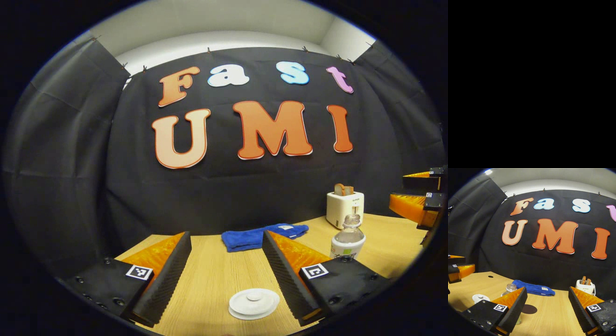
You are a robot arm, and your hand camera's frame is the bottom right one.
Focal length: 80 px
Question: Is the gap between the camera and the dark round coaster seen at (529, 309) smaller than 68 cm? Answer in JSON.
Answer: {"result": true}

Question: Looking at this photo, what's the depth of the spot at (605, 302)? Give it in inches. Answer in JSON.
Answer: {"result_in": 1.8}

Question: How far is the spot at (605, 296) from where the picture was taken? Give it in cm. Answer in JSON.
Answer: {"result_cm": 37.1}

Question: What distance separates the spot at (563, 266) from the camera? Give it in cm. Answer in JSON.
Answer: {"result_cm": 57.8}

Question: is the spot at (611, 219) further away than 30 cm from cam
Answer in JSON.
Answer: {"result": true}

